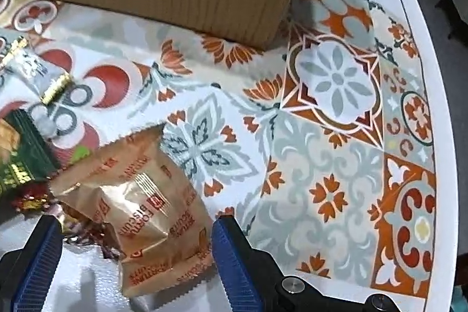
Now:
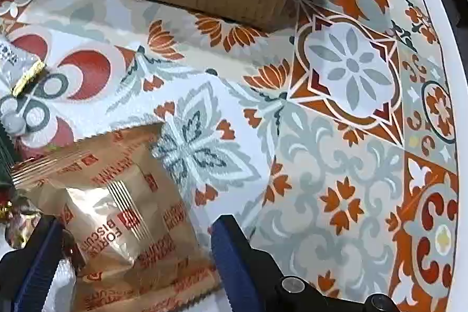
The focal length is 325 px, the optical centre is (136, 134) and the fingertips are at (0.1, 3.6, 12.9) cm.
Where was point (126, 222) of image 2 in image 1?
[154, 205]
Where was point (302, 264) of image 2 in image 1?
[295, 246]
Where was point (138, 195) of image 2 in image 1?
[159, 182]
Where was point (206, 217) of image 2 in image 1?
[214, 206]
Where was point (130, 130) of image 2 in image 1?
[140, 133]
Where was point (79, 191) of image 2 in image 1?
[110, 186]
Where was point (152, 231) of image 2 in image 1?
[175, 208]
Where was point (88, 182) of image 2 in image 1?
[116, 179]
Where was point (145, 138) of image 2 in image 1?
[153, 137]
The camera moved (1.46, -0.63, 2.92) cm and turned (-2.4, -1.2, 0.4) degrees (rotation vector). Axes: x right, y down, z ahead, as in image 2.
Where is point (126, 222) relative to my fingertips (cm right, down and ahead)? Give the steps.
Match in image 1: (154, 205)
Lens distortion: small
With the camera's turn undone = (154, 205) rotated by (2.4, 1.2, -0.4) degrees = (161, 191)
Parallax in x = 161 - 126 = 35 px
Pixels from centre = 161 - 136 = 25 px
Depth = (focal length * move right - pixels from centre * move ahead) / parallax = (325 * 1.46 - 25 * 2.92) / 35 = (474.5 - 73) / 35 = 401.5 / 35 = 11.5 cm
Right of the camera = (x - centre x) * depth / focal length = (126 - 136) * 11.5 / 325 = -0.4 cm
Down from the camera = (y - centre y) * depth / focal length = (222 - 134) * 11.5 / 325 = 3.1 cm
From the fingertips = (right, down, depth) - fingertips = (-0.4, 3.1, 11.5) - (0.1, 3.6, 12.9) = (-0.5, -0.5, -1.4) cm
Between the fingers? yes
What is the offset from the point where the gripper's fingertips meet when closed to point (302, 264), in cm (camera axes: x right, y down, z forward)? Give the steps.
Match in image 1: (295, 246)
Lens distortion: too large to triangulate
Depth ~ 13.5 cm
Right of the camera ~ 8.1 cm
Down from the camera ~ 6.4 cm
From the fingertips = (right, down, depth) - fingertips = (8.1, 6.4, 13.5) - (0.1, 3.6, 12.9) = (8.0, 2.8, 0.6) cm
Between the fingers? no
